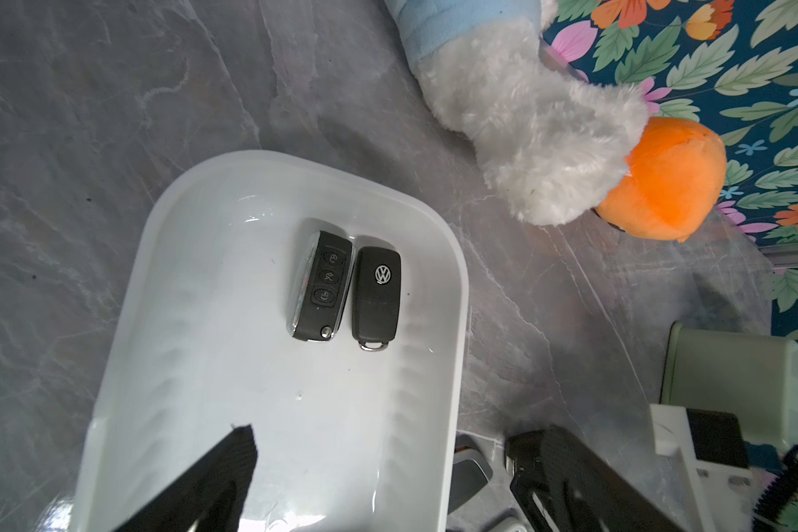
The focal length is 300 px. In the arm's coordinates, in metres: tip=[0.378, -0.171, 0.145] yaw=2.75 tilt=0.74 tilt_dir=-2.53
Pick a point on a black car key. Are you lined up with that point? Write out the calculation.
Black car key: pixel (376, 288)
Going straight down, the gripper lands at: (324, 372)
Error right in the picture ≈ 0.029 m
Error up in the picture ≈ 0.054 m
Picture right, in the arm's axes = (cos(yaw), sin(yaw)) = (cos(2.75), sin(2.75)) = (-0.924, 0.382)
Picture up, in the arm's axes = (-sin(yaw), cos(yaw)) = (-0.382, -0.924)
Move = error right × picture right + error up × picture up = 0.029 × (-0.924, 0.382) + 0.054 × (-0.382, -0.924) = (-0.047, -0.039) m
New position = tip + move = (0.378, -0.171) + (-0.047, -0.039) = (0.331, -0.210) m
Length of the move = √((-0.047)² + (-0.039)²) = 0.061 m
Lined up (within 0.02 m)? 0.061 ≥ 0.02, so no
